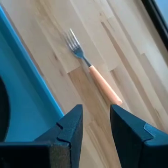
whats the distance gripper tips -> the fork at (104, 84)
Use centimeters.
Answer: Distance is 24.1 cm.
